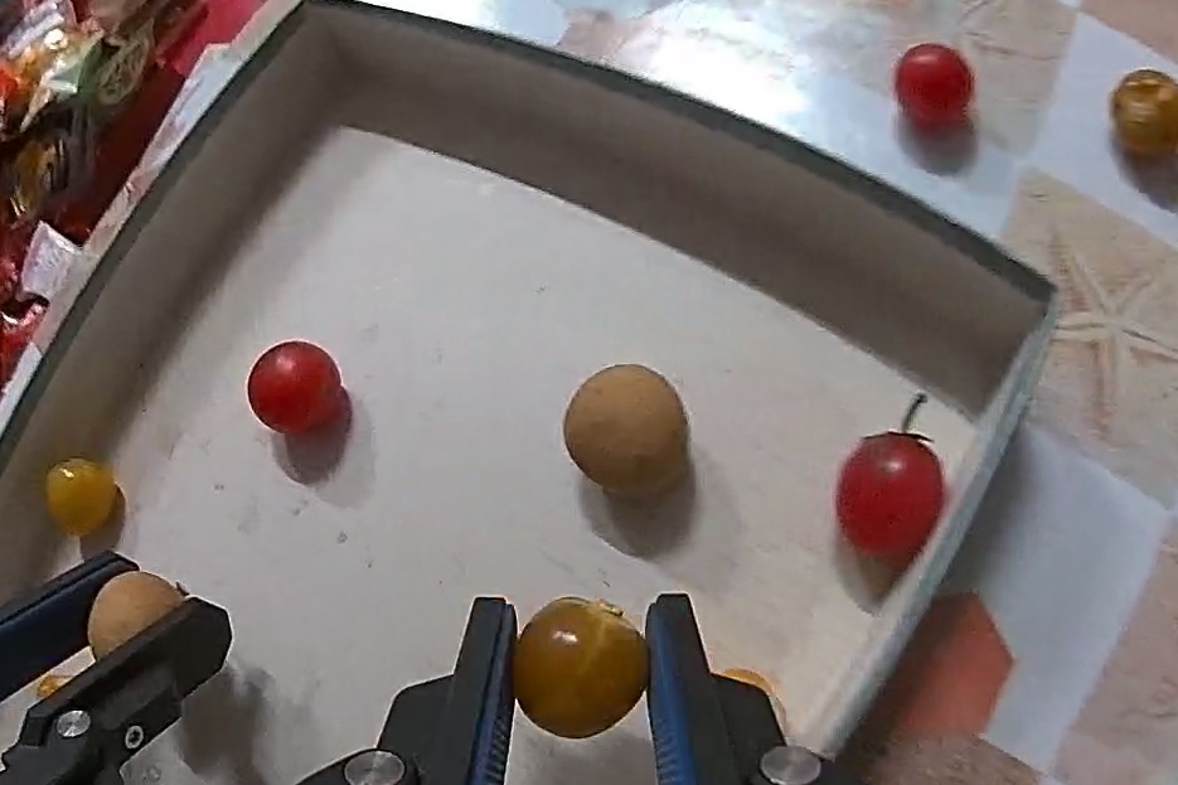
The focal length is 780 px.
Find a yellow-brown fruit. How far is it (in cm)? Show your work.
Pixel: (578, 667)
Edges: (580, 597), (580, 739)
Size in the image = 739 - 597 = 142 px
Actual size ≈ 2.2 cm
Distance from the camera = focal length · actual size / size in the image = 780 · 2.2 / 142 = 12.1 cm
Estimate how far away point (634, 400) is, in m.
0.145
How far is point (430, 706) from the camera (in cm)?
9.5
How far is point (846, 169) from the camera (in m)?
0.137
